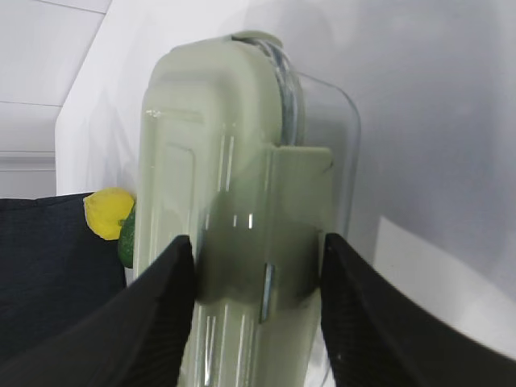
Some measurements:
Operator: how much do we translate the arm in the plane perpendicular to the gripper's axis to target the box located at column 242, row 210
Robot: Left 4 mm, up 24 mm.
Operator: Please tell me the depth of the box located at column 242, row 210 as seen from the camera.
Robot: 101 mm.
